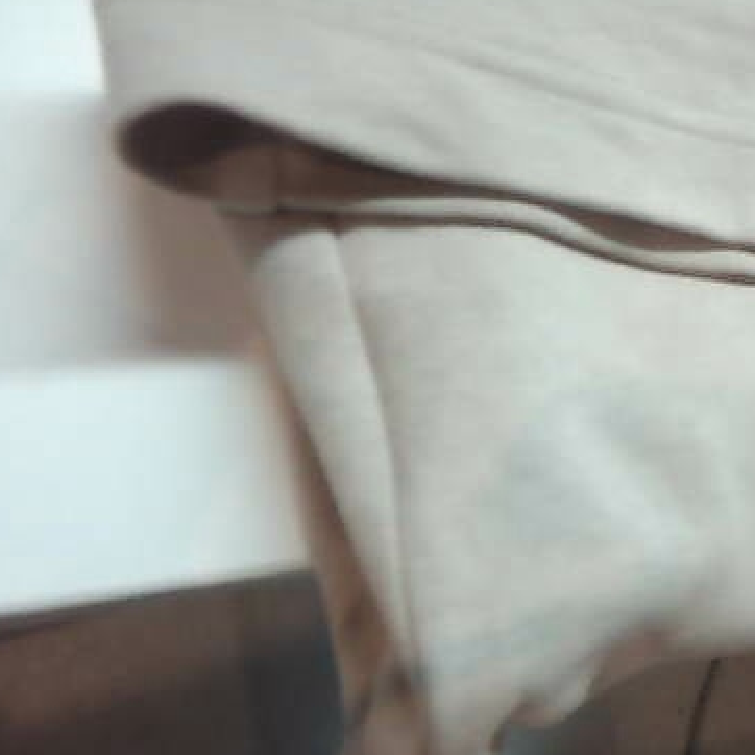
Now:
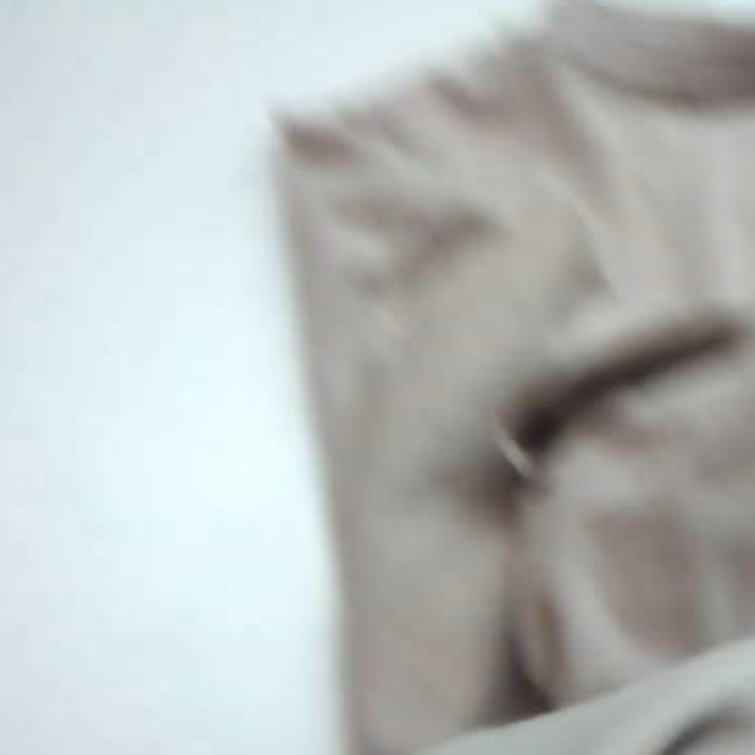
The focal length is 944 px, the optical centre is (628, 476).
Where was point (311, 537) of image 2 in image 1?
out of view
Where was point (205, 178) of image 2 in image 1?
out of view
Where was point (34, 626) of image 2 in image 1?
out of view
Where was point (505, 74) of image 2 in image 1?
out of view
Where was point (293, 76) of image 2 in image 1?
out of view
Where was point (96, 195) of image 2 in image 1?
out of view
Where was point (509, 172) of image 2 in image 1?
out of view
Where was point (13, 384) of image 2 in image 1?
out of view
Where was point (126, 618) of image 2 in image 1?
out of view
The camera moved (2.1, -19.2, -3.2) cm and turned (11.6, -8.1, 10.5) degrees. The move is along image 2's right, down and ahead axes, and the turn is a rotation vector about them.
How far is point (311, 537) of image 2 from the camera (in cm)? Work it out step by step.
In image 1: out of view, so can't triangulate
Estimated depth ~ 26.9 cm
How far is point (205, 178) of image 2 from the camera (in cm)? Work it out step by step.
In image 1: out of view, so can't triangulate
Estimated depth ~ 30.6 cm
